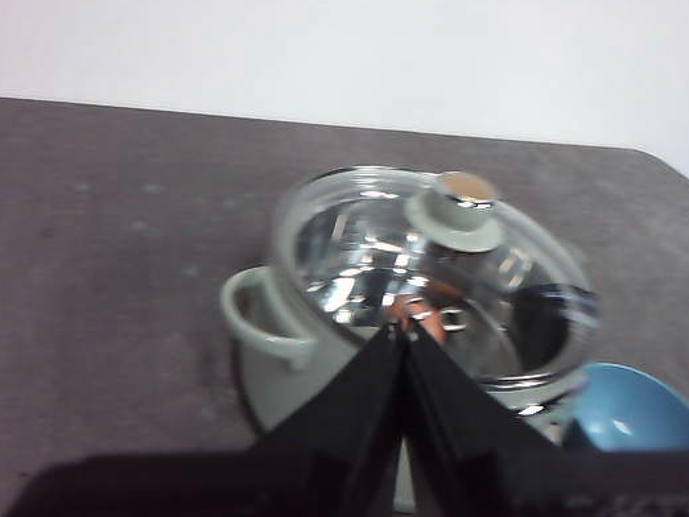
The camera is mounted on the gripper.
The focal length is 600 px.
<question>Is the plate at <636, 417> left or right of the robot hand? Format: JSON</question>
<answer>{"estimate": "right"}</answer>
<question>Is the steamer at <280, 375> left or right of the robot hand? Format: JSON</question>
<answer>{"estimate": "left"}</answer>
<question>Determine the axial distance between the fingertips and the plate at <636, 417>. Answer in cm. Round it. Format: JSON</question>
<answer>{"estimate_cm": 29}</answer>
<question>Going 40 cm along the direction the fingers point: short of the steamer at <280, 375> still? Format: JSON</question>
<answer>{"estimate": false}</answer>
